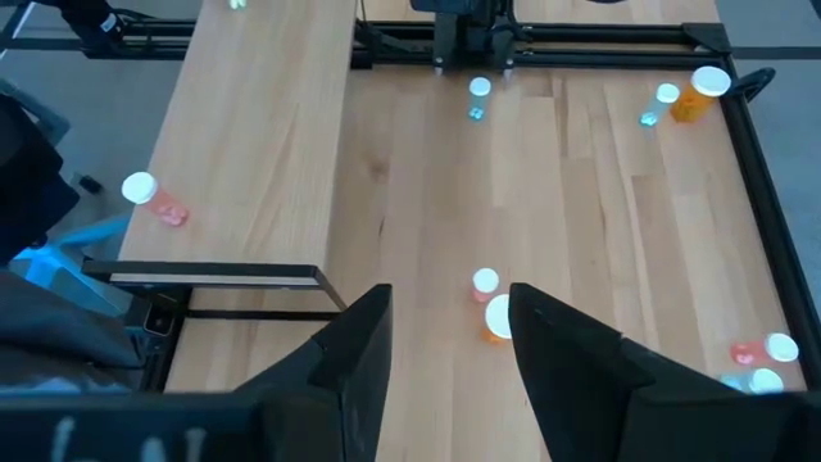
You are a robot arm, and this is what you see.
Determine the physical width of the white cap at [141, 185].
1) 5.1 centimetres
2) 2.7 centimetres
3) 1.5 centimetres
2
